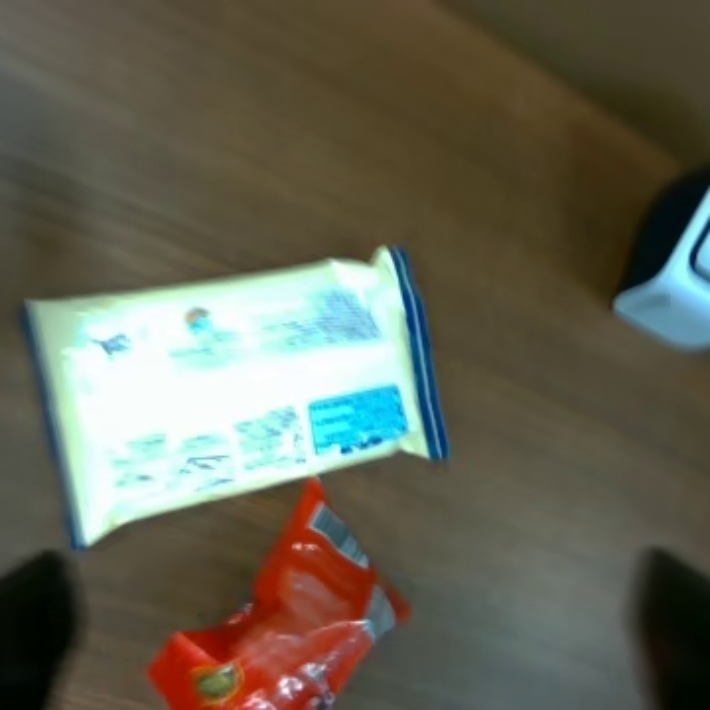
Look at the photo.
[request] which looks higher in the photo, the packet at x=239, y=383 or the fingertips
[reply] the packet at x=239, y=383
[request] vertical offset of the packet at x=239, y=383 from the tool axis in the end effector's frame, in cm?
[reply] 10.5 cm down
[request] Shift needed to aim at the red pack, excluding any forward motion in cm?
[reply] 4.5 cm left / 21.9 cm down
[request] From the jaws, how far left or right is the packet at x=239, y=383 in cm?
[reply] 6.7 cm left
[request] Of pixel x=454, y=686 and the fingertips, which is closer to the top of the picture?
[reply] the fingertips
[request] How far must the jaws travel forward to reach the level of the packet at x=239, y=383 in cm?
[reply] about 25.5 cm
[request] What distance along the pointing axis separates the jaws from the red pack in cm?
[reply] about 15.9 cm
